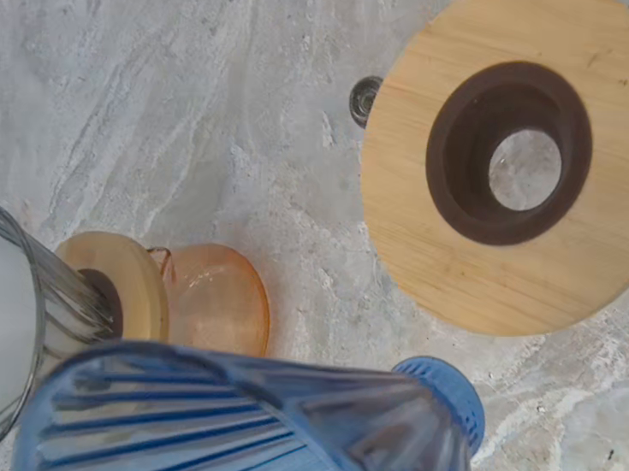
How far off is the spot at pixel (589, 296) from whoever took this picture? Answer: Approximately 169 mm.
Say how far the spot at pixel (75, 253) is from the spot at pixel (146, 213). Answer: Approximately 133 mm.
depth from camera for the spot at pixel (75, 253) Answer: Approximately 367 mm.
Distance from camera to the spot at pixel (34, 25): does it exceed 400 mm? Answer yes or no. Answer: Yes.
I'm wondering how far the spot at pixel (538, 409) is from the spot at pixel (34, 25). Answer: Approximately 557 mm.
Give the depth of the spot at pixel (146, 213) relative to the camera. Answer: Approximately 498 mm.
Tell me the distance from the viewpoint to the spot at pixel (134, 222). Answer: Approximately 505 mm.
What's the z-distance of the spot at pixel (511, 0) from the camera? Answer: Approximately 200 mm.
